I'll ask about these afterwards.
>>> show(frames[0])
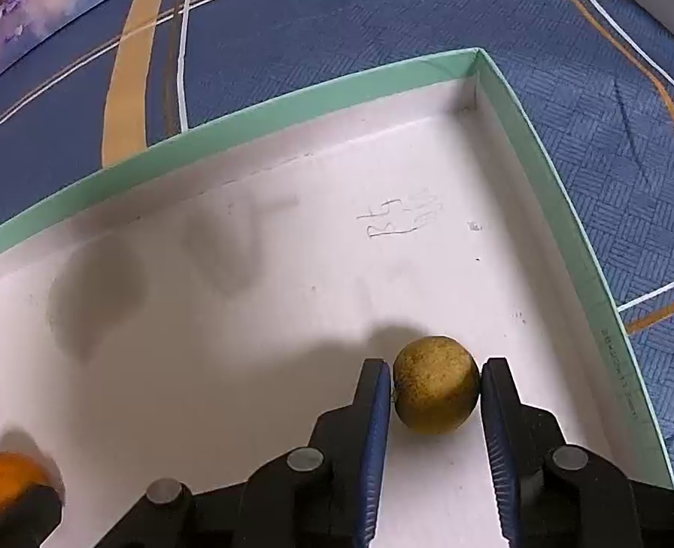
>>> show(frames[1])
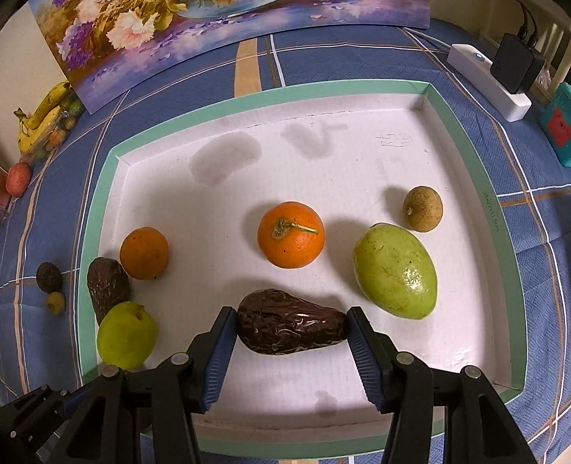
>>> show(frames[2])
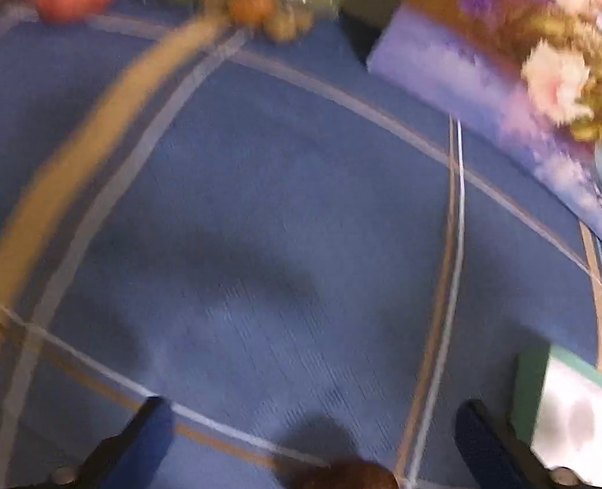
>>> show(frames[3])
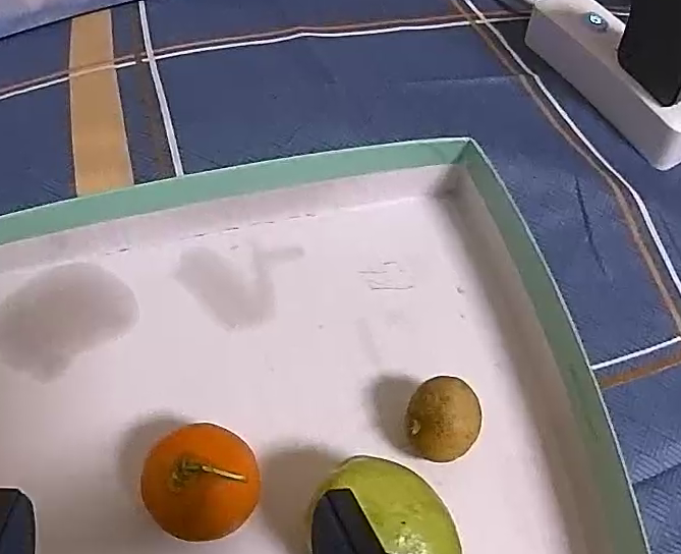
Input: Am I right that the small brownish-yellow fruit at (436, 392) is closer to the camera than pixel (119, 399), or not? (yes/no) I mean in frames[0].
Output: yes
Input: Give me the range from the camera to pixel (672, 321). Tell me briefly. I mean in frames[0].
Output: It's about 122 mm away.
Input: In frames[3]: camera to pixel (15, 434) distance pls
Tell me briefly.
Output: Roughly 196 mm.
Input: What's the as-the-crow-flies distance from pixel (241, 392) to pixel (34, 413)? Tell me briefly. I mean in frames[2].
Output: It's about 99 mm.
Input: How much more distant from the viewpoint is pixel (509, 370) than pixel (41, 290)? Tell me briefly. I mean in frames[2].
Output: Pixel (509, 370) is 63 mm farther back.
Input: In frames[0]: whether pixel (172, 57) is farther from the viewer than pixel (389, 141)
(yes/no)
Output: yes
